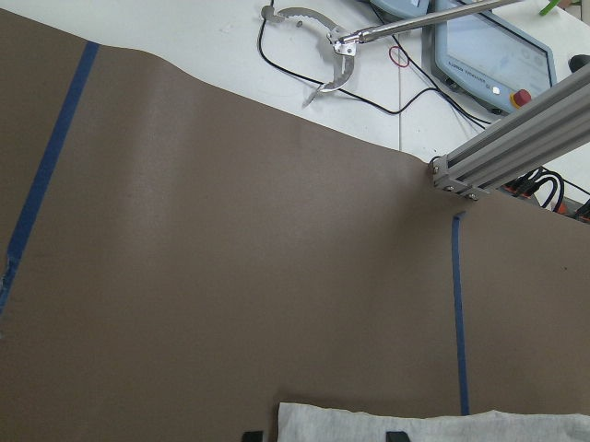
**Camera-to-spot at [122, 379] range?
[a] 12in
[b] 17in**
[a] 12in

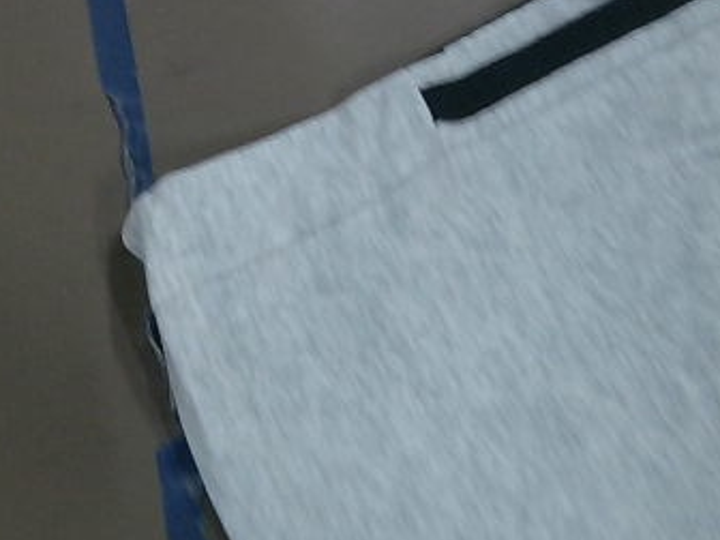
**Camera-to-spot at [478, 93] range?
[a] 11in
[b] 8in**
[a] 11in

